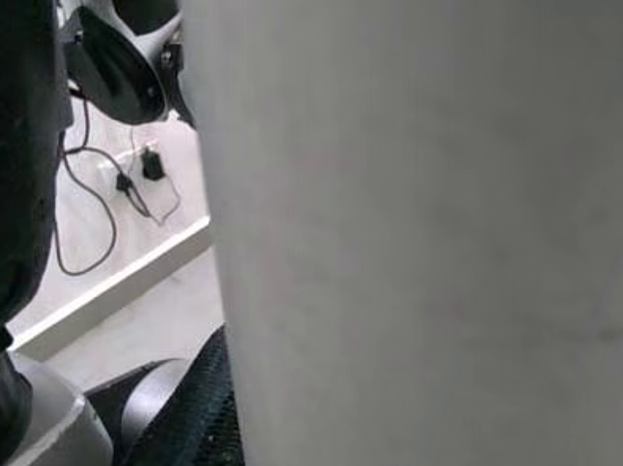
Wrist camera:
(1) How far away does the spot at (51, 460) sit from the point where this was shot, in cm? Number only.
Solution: 28.3
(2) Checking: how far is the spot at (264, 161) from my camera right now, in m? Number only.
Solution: 0.051
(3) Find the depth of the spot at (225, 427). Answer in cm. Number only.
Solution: 6.7
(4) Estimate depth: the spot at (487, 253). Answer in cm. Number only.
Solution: 4.6
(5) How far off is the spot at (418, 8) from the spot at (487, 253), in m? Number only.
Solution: 0.018
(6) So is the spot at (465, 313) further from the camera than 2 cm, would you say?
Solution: Yep.
